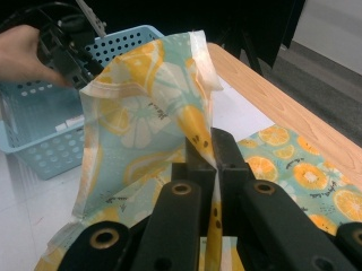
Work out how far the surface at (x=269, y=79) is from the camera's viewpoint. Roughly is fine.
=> Close to 153 centimeters.
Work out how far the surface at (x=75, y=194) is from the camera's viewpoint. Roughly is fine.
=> Close to 34 centimeters.
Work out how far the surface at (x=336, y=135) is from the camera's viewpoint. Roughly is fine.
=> Close to 42 centimeters.
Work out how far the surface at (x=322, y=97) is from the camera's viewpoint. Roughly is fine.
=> Close to 140 centimeters.
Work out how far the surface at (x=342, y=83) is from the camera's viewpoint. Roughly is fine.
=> Close to 148 centimeters.
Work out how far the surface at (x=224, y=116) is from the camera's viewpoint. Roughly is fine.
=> Close to 44 centimeters.
